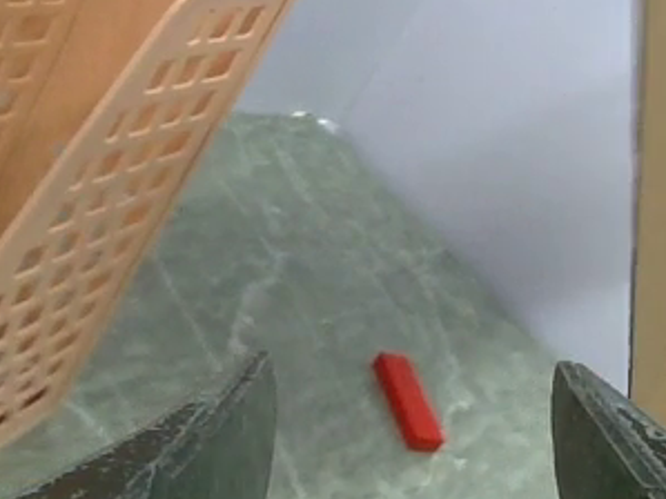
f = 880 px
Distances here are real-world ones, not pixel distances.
Between the point at <368, 170> and the point at <540, 99>, the distance is 0.202 m.
In this image, the depth of the point at <482, 277> is roughly 0.961 m.
The segment joining the point at <569, 21> and the point at <482, 277> has a length of 0.287 m.
From where the picture was taken, the point at <30, 433> is about 0.467 m away.
Relative to the camera, the point at <540, 99> is deeper than the point at <219, 61> by 0.546 m.
From where the picture was taken, the point at <368, 170> is about 0.971 m away.
Given the point at <317, 462> and the point at <569, 21>, the farther one from the lens is the point at <569, 21>.
